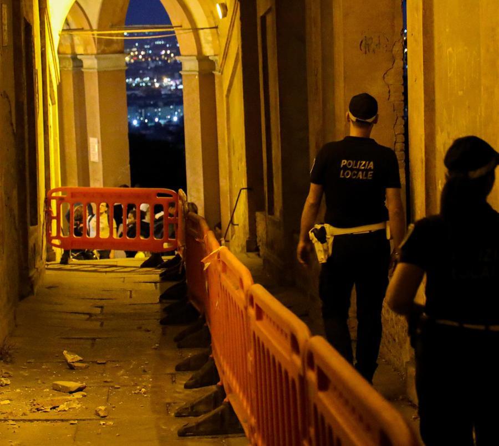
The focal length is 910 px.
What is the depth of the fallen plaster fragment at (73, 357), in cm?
768.0
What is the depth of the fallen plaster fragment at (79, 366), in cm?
752.7
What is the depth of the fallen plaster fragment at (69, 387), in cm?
684.0
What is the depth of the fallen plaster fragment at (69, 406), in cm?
640.6
